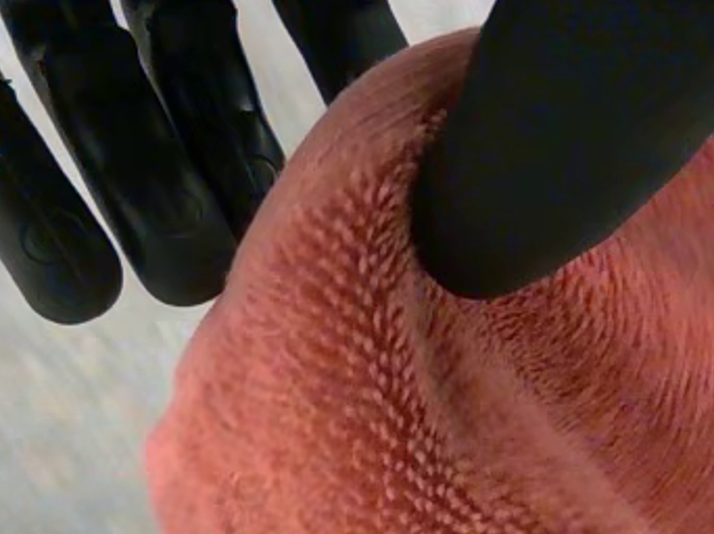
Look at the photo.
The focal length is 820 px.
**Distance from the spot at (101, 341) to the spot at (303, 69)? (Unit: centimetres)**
29.3 centimetres or so.

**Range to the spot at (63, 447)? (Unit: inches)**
Somewhere near 26.3 inches.

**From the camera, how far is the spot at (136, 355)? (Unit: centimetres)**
68.7 centimetres from the camera.

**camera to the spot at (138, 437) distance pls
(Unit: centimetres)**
Roughly 69.3 centimetres from the viewpoint.

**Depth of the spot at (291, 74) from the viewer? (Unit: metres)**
Depth: 0.721 metres.

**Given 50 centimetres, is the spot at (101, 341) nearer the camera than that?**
No

